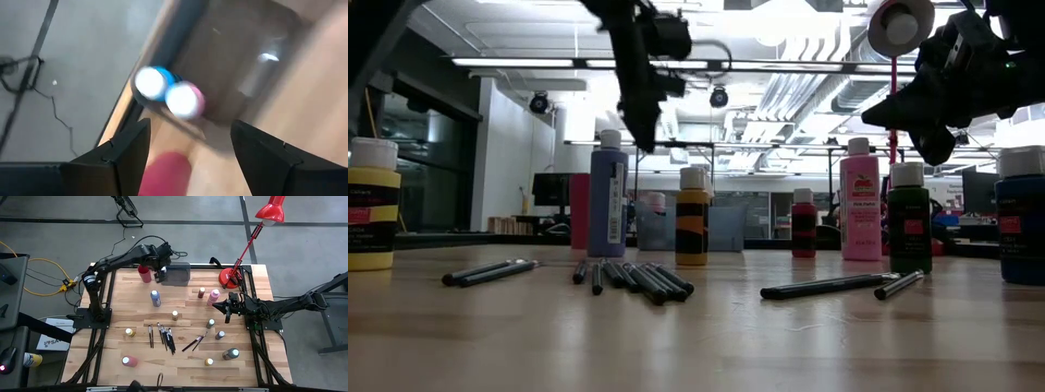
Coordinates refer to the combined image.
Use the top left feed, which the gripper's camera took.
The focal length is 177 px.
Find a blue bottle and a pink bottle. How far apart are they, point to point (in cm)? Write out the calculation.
Blue bottle: pixel (155, 83), depth: about 15.8 cm
Pink bottle: pixel (184, 99), depth: about 15.1 cm
Difference across the image: about 2.9 cm
Depth difference = 15.8 - 15.1 = 0.7 cm
Distance = sqrt(difference across the image^2 + depth difference^2) = sqrt(2.9^2 + 0.7^2) = 3.0 cm
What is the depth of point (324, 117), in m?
0.213
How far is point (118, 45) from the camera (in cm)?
123.5
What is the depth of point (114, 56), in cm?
124.7
